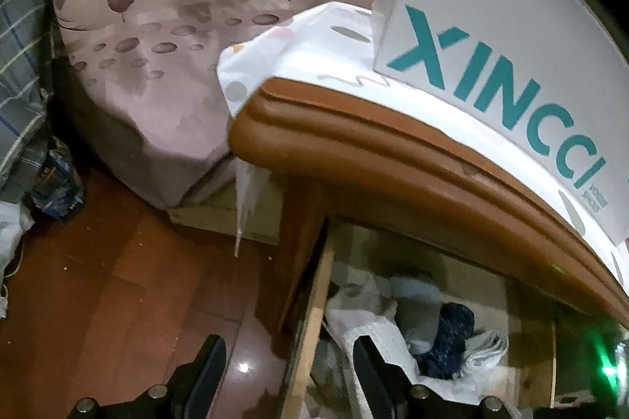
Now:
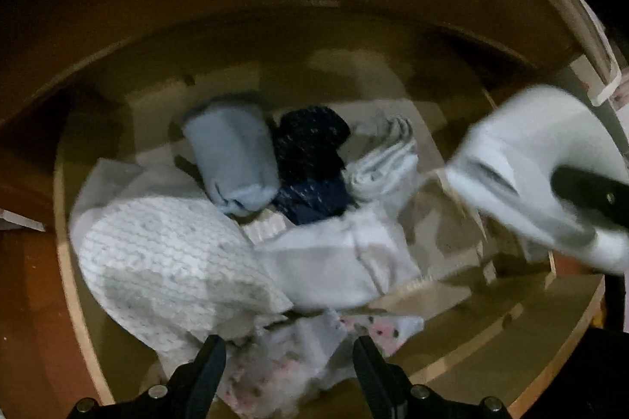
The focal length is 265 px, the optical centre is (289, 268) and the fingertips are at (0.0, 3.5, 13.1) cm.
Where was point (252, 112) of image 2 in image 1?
[437, 293]
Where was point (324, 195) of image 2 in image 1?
[449, 363]
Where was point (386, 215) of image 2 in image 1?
[474, 389]
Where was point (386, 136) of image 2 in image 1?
[493, 344]
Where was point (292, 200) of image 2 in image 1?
[431, 356]
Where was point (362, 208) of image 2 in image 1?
[463, 379]
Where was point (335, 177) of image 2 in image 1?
[458, 355]
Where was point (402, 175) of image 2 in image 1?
[487, 367]
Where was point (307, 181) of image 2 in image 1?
[445, 352]
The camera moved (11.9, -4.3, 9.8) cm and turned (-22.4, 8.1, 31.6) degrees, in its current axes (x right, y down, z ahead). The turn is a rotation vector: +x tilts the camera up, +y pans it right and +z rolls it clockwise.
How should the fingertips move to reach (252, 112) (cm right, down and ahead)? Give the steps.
Match in image 1: (437, 293)
Lens distortion: too large to triangulate
Estimated depth ≈ 16.3 cm
Right of the camera ≈ -2.6 cm
Down from the camera ≈ -11.0 cm
From the fingertips = (right, down, depth) - fingertips = (-2.6, -11.0, 16.3) - (0.0, 3.5, 13.1) = (-2.6, -14.5, 3.2) cm
Between the fingers? no
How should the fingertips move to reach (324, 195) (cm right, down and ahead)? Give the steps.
Match in image 1: (449, 363)
Lens distortion: too large to triangulate
Estimated depth ≈ 16.9 cm
Right of the camera ≈ 2.3 cm
Down from the camera ≈ -4.8 cm
From the fingertips = (right, down, depth) - fingertips = (2.3, -4.8, 16.9) - (0.0, 3.5, 13.1) = (2.3, -8.3, 3.8) cm
Between the fingers? no
